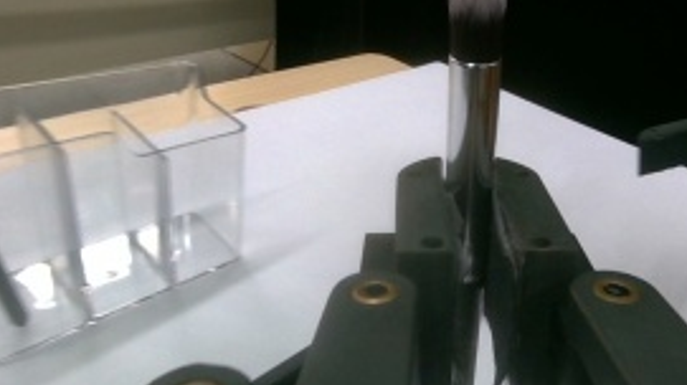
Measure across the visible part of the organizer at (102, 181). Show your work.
True size ≈ 11.2 cm
Opposite edges: (60, 81), (124, 308)
Apparent size = √((124 - 60)² + (308 - 81)²) = 236 px
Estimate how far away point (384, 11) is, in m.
1.443
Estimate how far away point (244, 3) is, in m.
1.713
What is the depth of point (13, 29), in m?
1.247
